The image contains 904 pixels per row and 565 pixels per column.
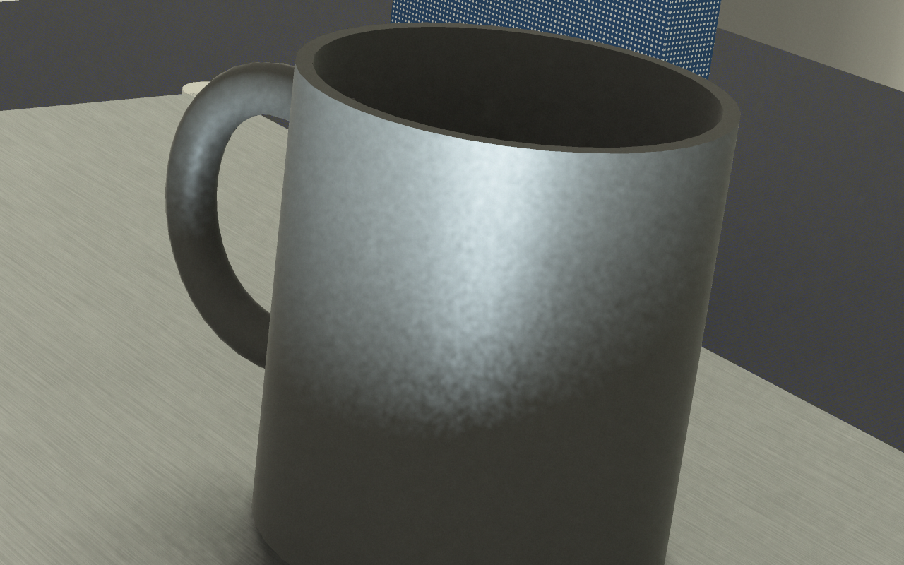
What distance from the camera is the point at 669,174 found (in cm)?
36.7

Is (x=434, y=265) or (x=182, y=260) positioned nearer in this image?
(x=434, y=265)

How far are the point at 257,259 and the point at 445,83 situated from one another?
4.89 inches

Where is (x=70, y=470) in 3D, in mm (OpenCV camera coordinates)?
(-71, 35, 422)

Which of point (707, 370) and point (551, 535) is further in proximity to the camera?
point (707, 370)

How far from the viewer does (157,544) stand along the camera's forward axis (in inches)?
15.71

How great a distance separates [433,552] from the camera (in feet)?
1.251

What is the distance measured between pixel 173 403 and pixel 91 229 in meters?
0.101

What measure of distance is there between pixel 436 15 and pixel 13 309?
3772mm

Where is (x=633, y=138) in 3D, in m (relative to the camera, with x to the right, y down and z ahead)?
(0.034, -0.027, 0.423)

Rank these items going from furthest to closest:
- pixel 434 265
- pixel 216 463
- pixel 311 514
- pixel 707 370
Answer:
pixel 707 370
pixel 216 463
pixel 311 514
pixel 434 265

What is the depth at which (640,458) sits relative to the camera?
387mm

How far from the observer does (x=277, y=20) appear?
5.996 m

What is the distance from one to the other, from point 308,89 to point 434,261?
37 mm

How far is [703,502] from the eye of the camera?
442 mm

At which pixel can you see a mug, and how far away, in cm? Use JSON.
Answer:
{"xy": [467, 291], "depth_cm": 36.5}

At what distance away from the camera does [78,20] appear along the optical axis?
226.92 inches

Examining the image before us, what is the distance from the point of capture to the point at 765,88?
5.937m
